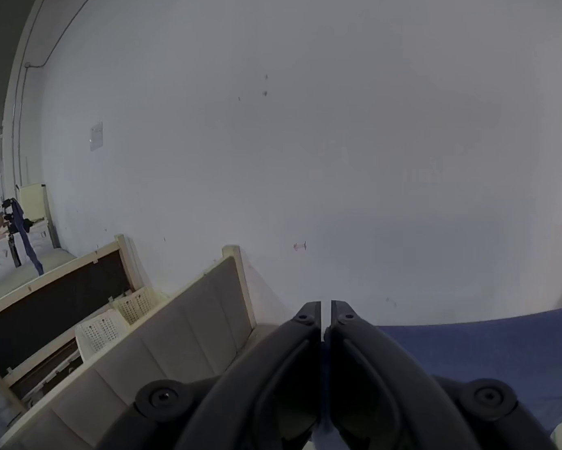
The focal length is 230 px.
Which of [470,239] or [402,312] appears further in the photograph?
[402,312]

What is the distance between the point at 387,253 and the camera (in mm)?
712

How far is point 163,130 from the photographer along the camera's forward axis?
36.18 inches

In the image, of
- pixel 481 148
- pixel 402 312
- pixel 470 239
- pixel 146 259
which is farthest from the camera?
pixel 146 259

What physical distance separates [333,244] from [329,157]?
0.294m

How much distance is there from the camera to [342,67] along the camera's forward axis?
0.583 metres

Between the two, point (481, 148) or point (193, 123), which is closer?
point (481, 148)

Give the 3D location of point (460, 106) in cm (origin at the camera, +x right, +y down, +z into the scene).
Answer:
(51.7, -35.0, 47.8)

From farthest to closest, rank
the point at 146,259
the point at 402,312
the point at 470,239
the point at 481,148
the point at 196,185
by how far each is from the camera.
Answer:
the point at 146,259 > the point at 196,185 > the point at 402,312 > the point at 470,239 > the point at 481,148

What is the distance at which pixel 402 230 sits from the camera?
67.0 centimetres

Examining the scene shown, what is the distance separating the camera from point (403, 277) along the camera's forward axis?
715mm

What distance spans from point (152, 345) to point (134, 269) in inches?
39.63

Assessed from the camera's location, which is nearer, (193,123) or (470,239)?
(470,239)

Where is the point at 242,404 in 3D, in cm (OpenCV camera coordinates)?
(-1.2, 4.6, 4.9)

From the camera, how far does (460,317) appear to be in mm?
672

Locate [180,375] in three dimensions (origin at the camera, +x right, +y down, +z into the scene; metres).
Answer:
(-0.318, 0.443, 0.567)

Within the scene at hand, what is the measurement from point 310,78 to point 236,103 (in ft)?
0.915

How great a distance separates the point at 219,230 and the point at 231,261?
0.144 metres

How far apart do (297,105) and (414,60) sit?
39.7 cm

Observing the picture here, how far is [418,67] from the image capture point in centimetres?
49.2

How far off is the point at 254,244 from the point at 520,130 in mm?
1037

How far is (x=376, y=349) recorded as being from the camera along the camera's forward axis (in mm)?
67

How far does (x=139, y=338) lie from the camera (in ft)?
1.576
